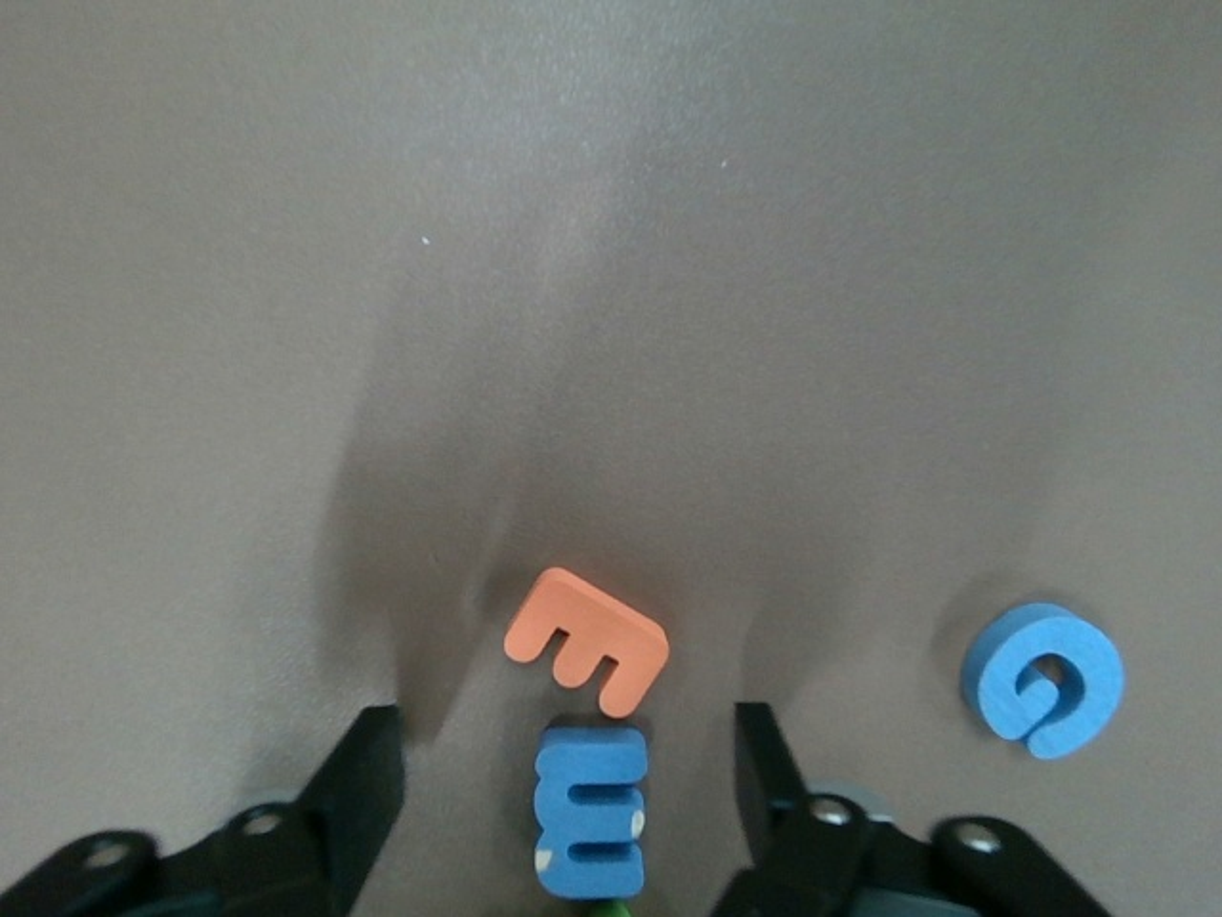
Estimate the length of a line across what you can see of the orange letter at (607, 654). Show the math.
Physical size ≈ 3.2 cm
Opposite edges: (521, 603), (654, 682)
Apparent size = √((654 − 521)² + (682 − 603)²) = 155 px
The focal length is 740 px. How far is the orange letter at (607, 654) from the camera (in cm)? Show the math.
Distance = focal length × physical size ÷ apparent size = 740 × 3.2 ÷ 155 = 15.3 cm
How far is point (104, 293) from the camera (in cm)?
14.4
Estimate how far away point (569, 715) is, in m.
0.161
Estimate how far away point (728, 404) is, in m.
0.153
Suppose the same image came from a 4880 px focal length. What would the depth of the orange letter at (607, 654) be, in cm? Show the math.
Distance = focal length × physical size ÷ apparent size = 4880 × 3.2 ÷ 155 = 100.7 cm
